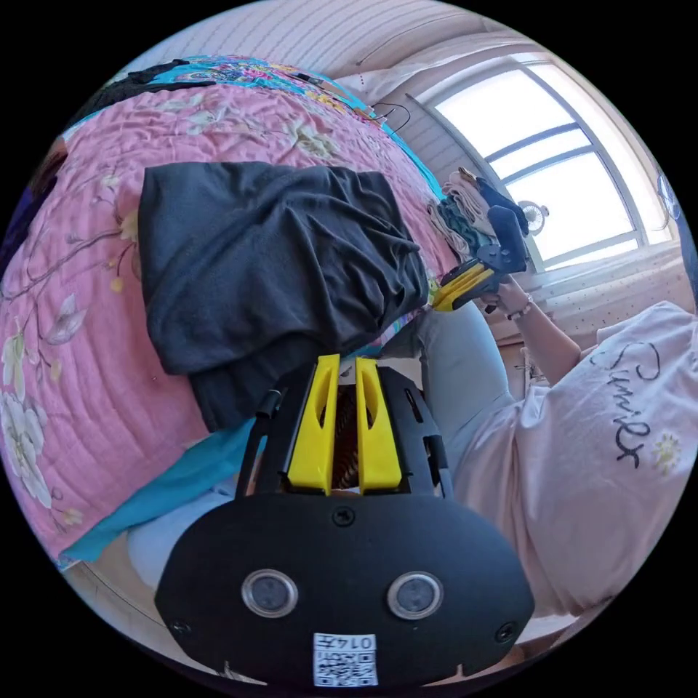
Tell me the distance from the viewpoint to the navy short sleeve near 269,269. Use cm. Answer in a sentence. The distance between the lens and the navy short sleeve near 269,269 is 19.9cm.
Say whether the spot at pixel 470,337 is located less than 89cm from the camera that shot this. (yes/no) yes
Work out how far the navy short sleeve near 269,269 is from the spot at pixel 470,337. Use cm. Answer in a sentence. The distance of the navy short sleeve near 269,269 from the spot at pixel 470,337 is about 41.8cm.
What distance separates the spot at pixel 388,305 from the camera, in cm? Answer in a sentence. The spot at pixel 388,305 lies at roughly 33.4cm from the camera.
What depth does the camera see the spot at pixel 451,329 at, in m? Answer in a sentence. The distance between the lens and the spot at pixel 451,329 is 0.447m.
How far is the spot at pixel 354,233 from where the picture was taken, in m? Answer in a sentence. The spot at pixel 354,233 appears at a camera distance of 0.302m.
